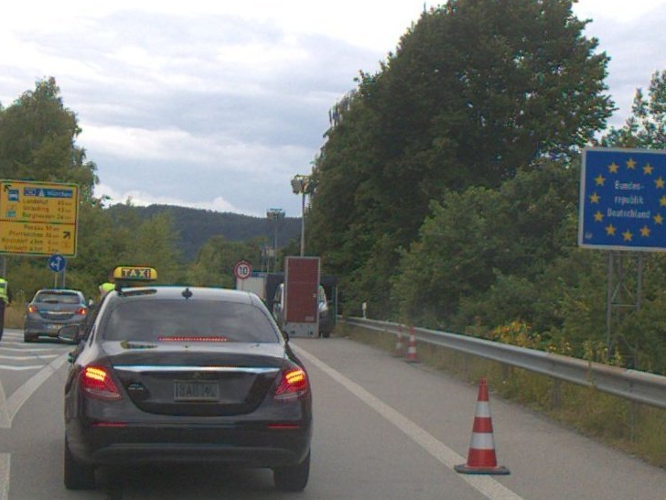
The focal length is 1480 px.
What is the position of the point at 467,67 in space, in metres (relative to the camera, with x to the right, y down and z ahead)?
(4.56, -5.96, 51.13)

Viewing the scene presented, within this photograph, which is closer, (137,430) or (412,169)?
(137,430)

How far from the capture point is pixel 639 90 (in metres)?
40.8

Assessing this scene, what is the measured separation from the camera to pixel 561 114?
170 feet

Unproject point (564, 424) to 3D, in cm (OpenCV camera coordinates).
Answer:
(274, 196, 1763)

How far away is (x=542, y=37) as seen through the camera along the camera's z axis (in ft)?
175

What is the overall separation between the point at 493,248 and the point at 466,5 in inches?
847

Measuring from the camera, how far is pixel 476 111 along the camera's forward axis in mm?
51223

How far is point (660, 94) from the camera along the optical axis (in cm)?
4016

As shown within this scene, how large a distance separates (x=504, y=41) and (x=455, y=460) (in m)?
39.4

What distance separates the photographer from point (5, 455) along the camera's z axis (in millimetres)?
12864

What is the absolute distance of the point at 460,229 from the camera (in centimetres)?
3433

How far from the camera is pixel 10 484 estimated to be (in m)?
11.1

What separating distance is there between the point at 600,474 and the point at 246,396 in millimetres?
3980

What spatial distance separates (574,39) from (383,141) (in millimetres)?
7427

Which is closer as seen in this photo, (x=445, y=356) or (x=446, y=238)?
(x=445, y=356)

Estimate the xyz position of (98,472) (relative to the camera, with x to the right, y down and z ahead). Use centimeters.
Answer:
(-170, 155, 1063)

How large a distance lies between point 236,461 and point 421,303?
25.8 m

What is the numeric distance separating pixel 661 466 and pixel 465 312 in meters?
19.6

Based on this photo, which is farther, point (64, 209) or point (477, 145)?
point (64, 209)

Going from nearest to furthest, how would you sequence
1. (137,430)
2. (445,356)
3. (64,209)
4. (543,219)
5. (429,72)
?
(137,430) < (445,356) < (543,219) < (429,72) < (64,209)

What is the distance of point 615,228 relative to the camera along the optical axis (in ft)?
76.4

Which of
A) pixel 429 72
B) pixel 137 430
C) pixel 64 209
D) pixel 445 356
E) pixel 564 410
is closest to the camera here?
pixel 137 430
